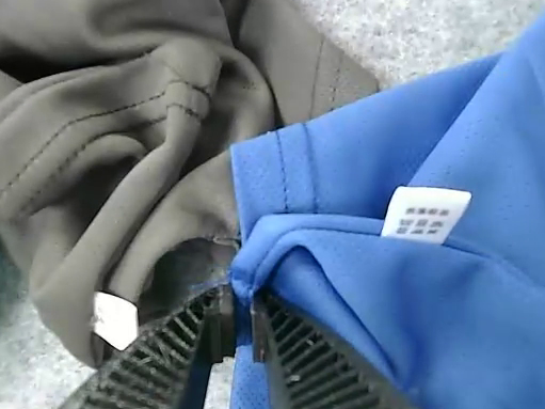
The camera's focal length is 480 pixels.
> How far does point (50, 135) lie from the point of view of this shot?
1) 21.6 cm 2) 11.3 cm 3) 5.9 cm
2
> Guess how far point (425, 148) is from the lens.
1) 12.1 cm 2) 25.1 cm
1
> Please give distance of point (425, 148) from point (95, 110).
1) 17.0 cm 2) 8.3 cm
2
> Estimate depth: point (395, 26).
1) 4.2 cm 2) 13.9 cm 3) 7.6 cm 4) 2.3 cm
2
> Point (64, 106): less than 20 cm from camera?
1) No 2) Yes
2
